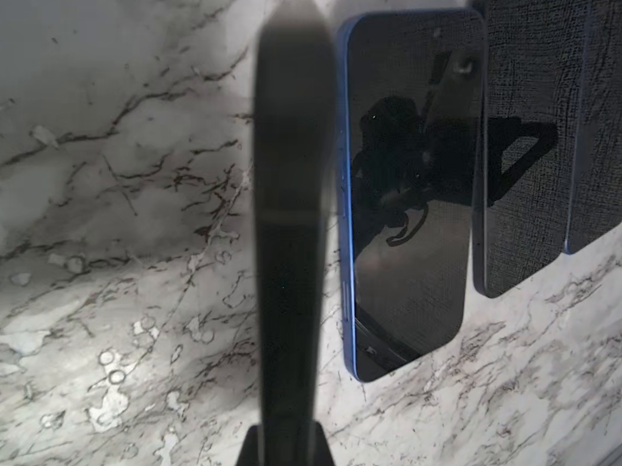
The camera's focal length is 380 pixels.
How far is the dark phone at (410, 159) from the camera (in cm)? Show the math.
Physical size ≈ 14.4 cm
Edge pixels: (409, 361), (411, 12)
Apparent size = √((411 − 409)² + (361 − 12)²) = 349 px
Depth = focal length × physical size / apparent size = 380 × 14.4 / 349 = 15.7 cm
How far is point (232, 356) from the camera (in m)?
0.150
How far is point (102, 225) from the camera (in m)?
0.117
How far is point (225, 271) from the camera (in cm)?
14.0
